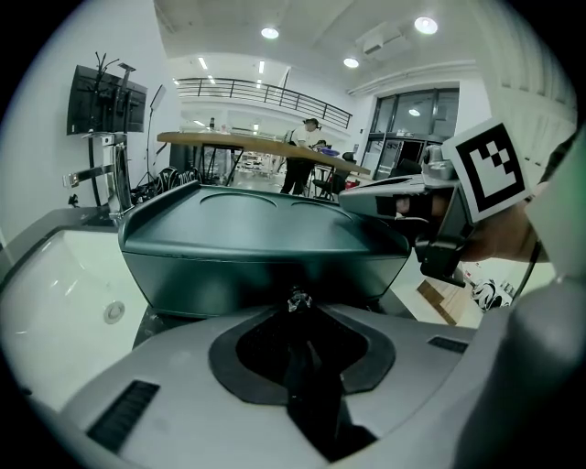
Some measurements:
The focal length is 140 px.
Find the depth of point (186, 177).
Approx. 1.59 m.
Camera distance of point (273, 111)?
Approx. 4.00 m.
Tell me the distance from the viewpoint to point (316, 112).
Approx. 4.47 m.
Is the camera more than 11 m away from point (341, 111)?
No.
